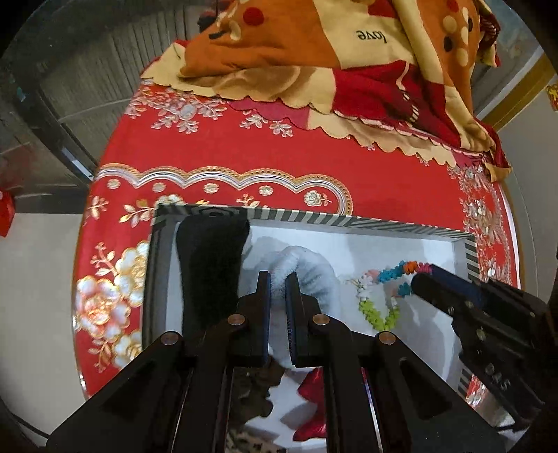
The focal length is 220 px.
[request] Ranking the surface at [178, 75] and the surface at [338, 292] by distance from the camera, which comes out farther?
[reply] surface at [178, 75]
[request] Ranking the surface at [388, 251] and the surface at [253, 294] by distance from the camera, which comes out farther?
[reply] surface at [388, 251]
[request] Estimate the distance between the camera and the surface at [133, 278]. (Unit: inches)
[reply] 6.0
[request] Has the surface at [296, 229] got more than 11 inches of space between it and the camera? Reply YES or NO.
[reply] NO
